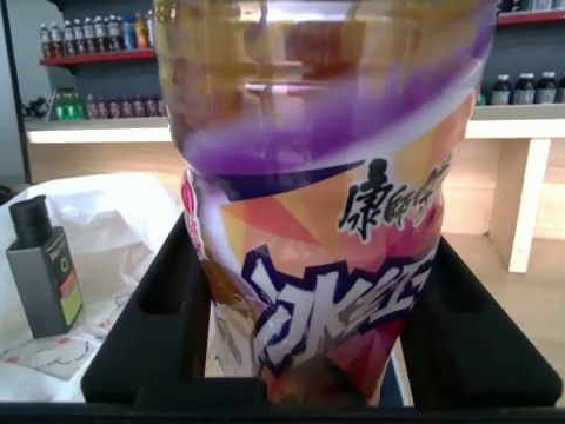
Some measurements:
With the spot at pixel (344, 217) set to zero depth, the spot at pixel (140, 55) sits at 192 cm.
With the bottle at (324, 201) set to zero depth, the spot at pixel (17, 144) sits at 57 cm.
With the spot at pixel (292, 131) set to zero depth, the spot at pixel (53, 58) sits at 203 cm.
With the spot at pixel (398, 35) set to zero depth, the spot at pixel (147, 64) sits at 196 cm.
The distance of the spot at pixel (398, 35) from the bottle at (324, 201) is about 3 cm.
The spot at pixel (53, 58) lies at a distance from the spot at pixel (292, 131) of about 254 cm.
